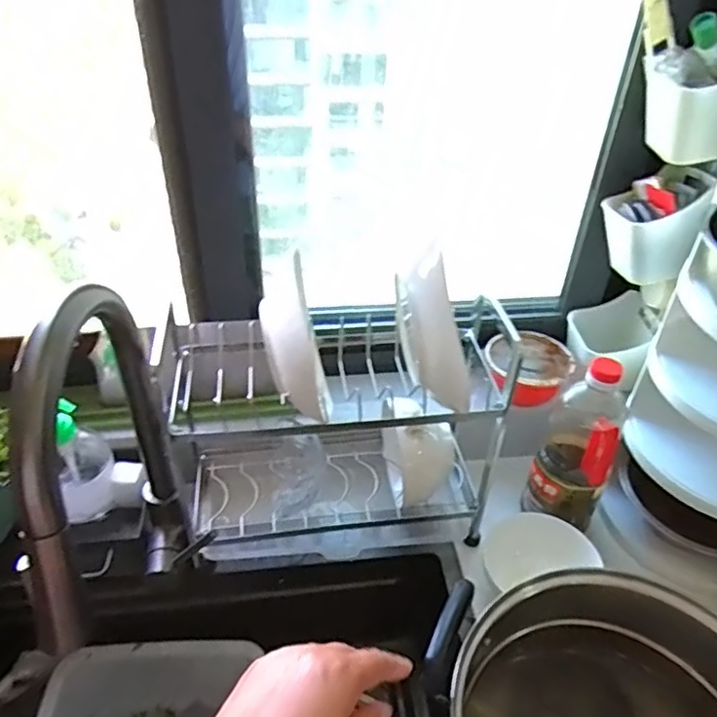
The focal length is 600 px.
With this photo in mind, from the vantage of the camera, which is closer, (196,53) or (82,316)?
(82,316)

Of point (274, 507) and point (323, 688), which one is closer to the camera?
point (323, 688)

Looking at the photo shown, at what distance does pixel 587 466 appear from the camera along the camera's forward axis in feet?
2.207

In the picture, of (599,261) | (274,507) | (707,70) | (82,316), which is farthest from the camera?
(599,261)

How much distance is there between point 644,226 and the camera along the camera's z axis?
26.49 inches

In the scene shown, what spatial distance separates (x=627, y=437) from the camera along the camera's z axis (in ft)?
2.425

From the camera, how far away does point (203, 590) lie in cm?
72.8

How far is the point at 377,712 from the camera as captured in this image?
0.388m

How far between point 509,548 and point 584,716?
0.562 feet

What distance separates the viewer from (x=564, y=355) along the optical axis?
0.833 meters

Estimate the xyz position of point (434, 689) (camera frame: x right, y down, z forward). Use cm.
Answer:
(5.9, 25.6, 46.3)

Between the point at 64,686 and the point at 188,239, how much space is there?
53.1 cm

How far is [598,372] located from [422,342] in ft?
0.719

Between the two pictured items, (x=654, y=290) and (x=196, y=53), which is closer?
(x=196, y=53)

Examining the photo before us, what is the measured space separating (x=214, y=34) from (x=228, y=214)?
186 mm

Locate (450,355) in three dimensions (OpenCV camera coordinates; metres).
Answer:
(0.084, -0.003, 0.548)

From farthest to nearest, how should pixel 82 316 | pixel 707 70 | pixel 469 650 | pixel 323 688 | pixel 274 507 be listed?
pixel 274 507
pixel 707 70
pixel 469 650
pixel 82 316
pixel 323 688

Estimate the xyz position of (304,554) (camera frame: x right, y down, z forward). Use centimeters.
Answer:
(-6.6, 24.0, 73.1)

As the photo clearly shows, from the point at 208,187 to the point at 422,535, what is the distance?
48.2 cm

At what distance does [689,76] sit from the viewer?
0.587 m

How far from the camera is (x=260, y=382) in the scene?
66.6 centimetres

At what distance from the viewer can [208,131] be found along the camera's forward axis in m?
0.635

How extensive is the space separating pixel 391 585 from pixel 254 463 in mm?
236
